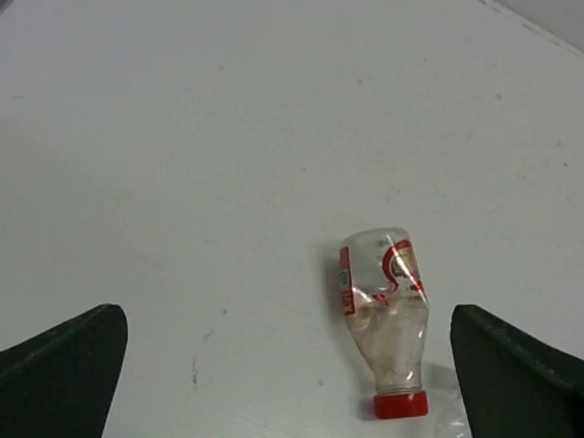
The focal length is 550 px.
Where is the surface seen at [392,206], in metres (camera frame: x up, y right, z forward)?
(0.011, 0.094, 0.504)

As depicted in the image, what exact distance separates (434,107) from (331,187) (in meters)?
0.169

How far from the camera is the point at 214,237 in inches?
17.15

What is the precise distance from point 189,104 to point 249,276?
0.163m

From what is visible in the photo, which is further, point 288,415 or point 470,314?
point 288,415

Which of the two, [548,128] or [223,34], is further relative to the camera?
[548,128]

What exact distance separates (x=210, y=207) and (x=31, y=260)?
0.138 m

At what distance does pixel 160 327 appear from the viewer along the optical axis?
15.43 inches

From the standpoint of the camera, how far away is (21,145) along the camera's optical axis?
0.421m

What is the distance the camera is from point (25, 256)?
38.6 centimetres

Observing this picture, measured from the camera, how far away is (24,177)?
411 millimetres

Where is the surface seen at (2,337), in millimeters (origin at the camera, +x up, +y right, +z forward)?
(-78, -192, 359)

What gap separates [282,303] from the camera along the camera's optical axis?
0.428 metres

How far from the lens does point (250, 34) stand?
0.541 meters

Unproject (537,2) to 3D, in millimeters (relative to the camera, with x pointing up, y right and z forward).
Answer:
(271, 307, 684)

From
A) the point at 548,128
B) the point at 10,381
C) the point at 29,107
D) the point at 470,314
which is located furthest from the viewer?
the point at 548,128

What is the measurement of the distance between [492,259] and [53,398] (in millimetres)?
473

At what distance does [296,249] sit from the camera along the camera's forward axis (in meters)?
0.454

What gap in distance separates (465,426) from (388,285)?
13.7 centimetres

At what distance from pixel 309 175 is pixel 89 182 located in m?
0.183

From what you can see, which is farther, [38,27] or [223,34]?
[223,34]

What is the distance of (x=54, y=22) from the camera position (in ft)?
1.569

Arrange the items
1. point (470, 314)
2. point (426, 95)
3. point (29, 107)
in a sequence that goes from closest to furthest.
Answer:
point (470, 314) < point (29, 107) < point (426, 95)
